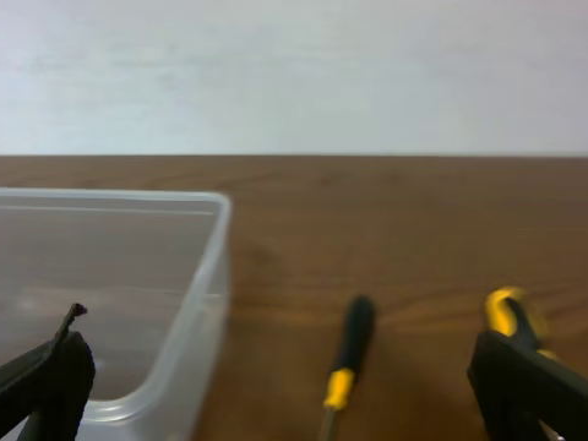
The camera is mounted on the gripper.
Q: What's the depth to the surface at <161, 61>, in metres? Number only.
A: 0.534
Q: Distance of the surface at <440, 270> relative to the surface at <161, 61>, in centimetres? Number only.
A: 44.2
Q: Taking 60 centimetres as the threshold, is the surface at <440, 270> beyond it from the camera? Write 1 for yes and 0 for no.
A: 0
